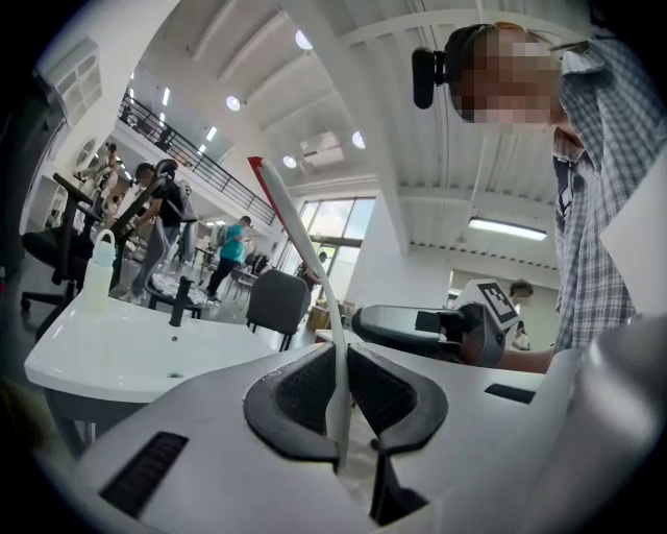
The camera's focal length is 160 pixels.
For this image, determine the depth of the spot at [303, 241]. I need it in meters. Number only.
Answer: 0.11
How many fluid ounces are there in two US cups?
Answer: 16 fluid ounces
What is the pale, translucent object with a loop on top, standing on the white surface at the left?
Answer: A bottle
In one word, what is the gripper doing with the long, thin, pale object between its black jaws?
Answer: Holding
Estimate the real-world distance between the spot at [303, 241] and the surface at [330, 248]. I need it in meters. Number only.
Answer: 5.07
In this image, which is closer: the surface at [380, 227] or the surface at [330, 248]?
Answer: surface at [380, 227]
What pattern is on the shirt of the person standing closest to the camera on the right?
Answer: The shirt has a checked, plaid pattern.
